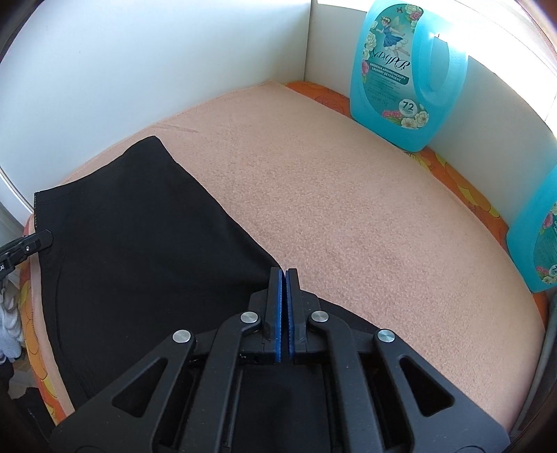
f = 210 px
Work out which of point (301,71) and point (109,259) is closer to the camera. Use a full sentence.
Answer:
Weighing point (301,71) against point (109,259) for camera distance, the nearer is point (109,259).
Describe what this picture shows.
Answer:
A black gripper reaches over a dark piece of fabric lying on a beige padded surface, with teal containers near the right side.
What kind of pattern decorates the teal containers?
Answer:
Flowers and leaves
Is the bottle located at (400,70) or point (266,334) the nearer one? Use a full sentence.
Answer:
Comparing the bottle located at (400,70) with point (266,334), the nearer to the camera is point (266,334).
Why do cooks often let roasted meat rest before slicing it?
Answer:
Resting helps the meat hold on to its juices when it is cut.
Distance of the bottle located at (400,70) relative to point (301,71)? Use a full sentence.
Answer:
As the crow flies, point (301,71) to the bottle located at (400,70) is 10.2 in.
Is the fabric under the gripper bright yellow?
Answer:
No, the fabric under the gripper is black or very dark.
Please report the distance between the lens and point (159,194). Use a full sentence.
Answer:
Seen from the camera, point (159,194) lies at a depth of 7.4 in.
